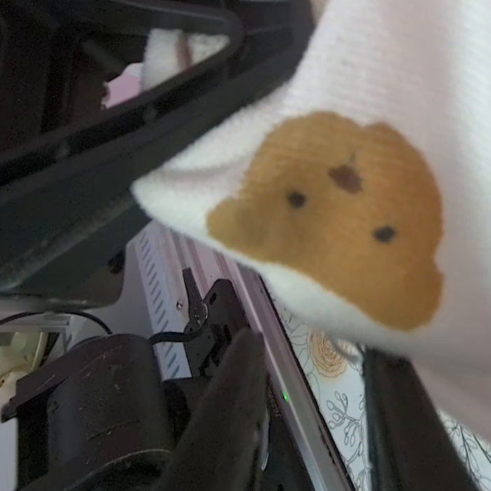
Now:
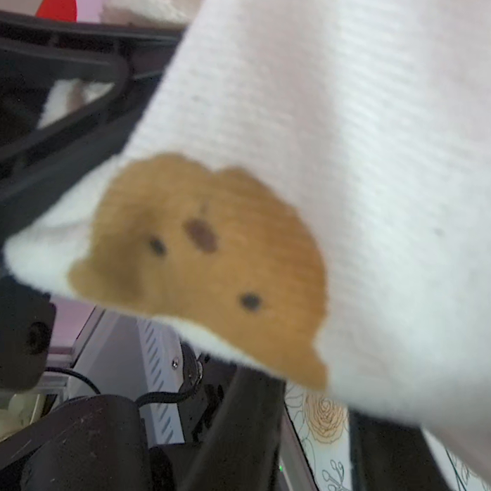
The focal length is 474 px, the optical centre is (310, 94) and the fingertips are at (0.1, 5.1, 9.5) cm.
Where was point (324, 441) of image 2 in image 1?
[328, 375]
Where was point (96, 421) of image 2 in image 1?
[117, 356]
